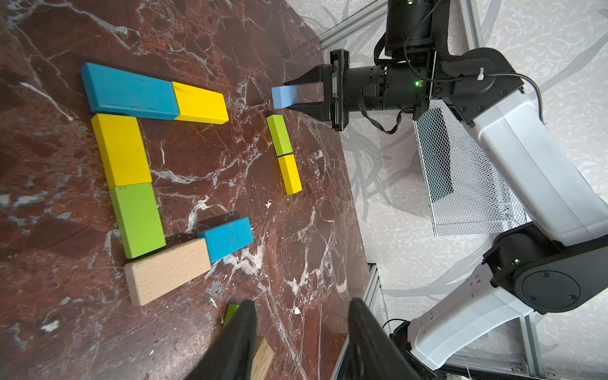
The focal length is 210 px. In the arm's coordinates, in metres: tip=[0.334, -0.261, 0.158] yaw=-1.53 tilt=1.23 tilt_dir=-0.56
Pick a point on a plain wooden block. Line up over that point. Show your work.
Plain wooden block: at (165, 269)
Spot straight below the gripper: (154, 302)
Offset right in the picture ≈ 0.003 m
Offset up in the picture ≈ 0.021 m
Picture right, in the arm's axes = (cos(yaw), sin(yaw)) = (cos(-1.53), sin(-1.53)) = (0.041, -0.999)
Picture up, in the arm's axes = (-sin(yaw), cos(yaw)) = (0.999, 0.041)
Move = offset right × picture right + offset up × picture up = 0.003 × (0.041, -0.999) + 0.021 × (0.999, 0.041) = (0.021, -0.002) m
New position = tip + move = (0.334, -0.261) + (0.021, -0.002) = (0.355, -0.263) m
Length of the move = √(0.021² + (-0.002)²) = 0.021 m
Lined up before moving (within 0.02 m)? 0.021 ≥ 0.02, so no
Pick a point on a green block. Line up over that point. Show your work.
Green block: at (134, 202)
Spot straight below the gripper: (154, 302)
Offset right in the picture ≈ -0.031 m
Offset up in the picture ≈ 0.063 m
Picture right, in the arm's axes = (cos(yaw), sin(yaw)) = (cos(-1.53), sin(-1.53)) = (0.041, -0.999)
Picture up, in the arm's axes = (-sin(yaw), cos(yaw)) = (0.999, 0.041)
Move = offset right × picture right + offset up × picture up = -0.031 × (0.041, -0.999) + 0.063 × (0.999, 0.041) = (0.062, 0.034) m
New position = tip + move = (0.334, -0.261) + (0.062, 0.034) = (0.396, -0.227) m
Length of the move = √(0.062² + 0.034²) = 0.071 m
Lined up before moving (within 0.02 m)? 0.071 ≥ 0.02, so no
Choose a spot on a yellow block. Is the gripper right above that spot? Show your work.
Yellow block: at (201, 104)
Spot straight below the gripper: (154, 302)
Offset right in the picture ≈ -0.003 m
Offset up in the picture ≈ 0.173 m
Picture right, in the arm's axes = (cos(yaw), sin(yaw)) = (cos(-1.53), sin(-1.53)) = (0.041, -0.999)
Picture up, in the arm's axes = (-sin(yaw), cos(yaw)) = (0.999, 0.041)
Move = offset right × picture right + offset up × picture up = -0.003 × (0.041, -0.999) + 0.173 × (0.999, 0.041) = (0.173, 0.010) m
New position = tip + move = (0.334, -0.261) + (0.173, 0.010) = (0.507, -0.251) m
Length of the move = √(0.173² + 0.010²) = 0.173 m
Lined up (within 0.02 m)? 0.173 ≥ 0.02, so no
